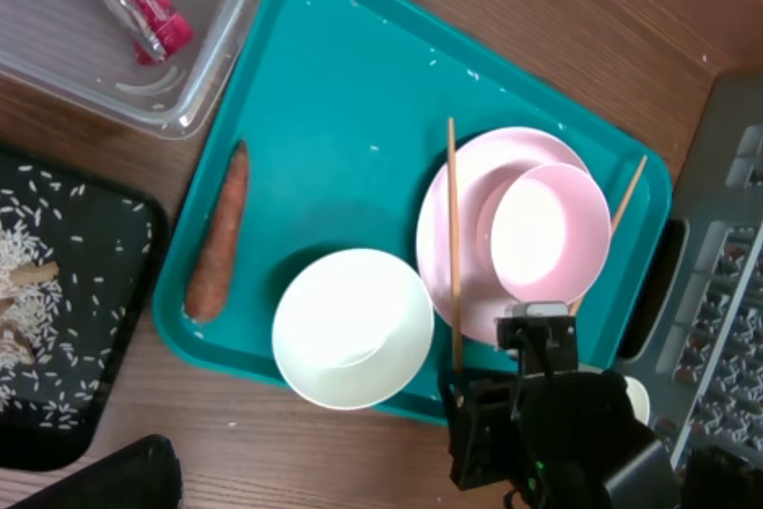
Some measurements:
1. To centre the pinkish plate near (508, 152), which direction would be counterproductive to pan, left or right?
Left.
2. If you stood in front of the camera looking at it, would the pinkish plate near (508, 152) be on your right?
No.
